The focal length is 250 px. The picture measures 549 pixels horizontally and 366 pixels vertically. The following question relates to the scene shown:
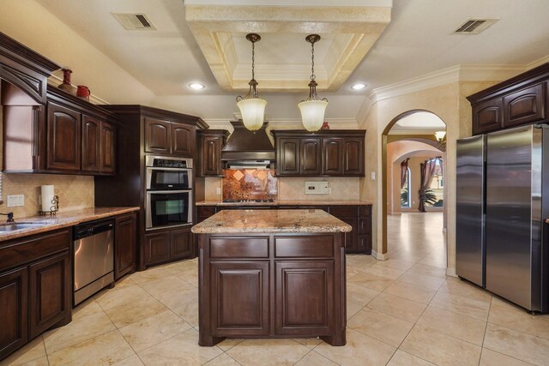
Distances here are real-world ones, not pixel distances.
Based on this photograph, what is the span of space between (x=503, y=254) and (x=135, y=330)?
3.86 m

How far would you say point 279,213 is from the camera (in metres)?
2.64

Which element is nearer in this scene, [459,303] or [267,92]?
[459,303]

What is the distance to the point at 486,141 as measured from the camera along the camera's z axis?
291 centimetres

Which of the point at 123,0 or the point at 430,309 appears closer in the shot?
the point at 123,0

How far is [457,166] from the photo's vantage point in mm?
3297

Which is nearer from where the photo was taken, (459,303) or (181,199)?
(459,303)

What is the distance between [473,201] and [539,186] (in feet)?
2.22

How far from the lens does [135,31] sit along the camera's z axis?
2.60m

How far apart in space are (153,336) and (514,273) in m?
3.65

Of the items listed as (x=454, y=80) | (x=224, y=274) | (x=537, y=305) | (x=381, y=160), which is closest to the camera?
(x=224, y=274)

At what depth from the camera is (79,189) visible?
338 centimetres

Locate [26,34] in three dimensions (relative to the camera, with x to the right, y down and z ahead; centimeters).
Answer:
(-231, -138, 230)

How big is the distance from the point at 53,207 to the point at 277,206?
122 inches

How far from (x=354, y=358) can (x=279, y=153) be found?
3532 mm

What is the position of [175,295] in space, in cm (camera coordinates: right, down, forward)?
(-117, 133, 292)

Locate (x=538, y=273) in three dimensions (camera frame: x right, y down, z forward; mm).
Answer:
(2636, 909, 2465)

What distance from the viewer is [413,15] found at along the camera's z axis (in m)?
2.29

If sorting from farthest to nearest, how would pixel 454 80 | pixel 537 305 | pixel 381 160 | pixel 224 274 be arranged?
pixel 381 160 → pixel 454 80 → pixel 537 305 → pixel 224 274

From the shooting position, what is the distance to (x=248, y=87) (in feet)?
12.6

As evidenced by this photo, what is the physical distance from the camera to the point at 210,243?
195 cm

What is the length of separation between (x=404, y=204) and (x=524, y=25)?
9.35 metres

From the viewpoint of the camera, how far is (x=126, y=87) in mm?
3799
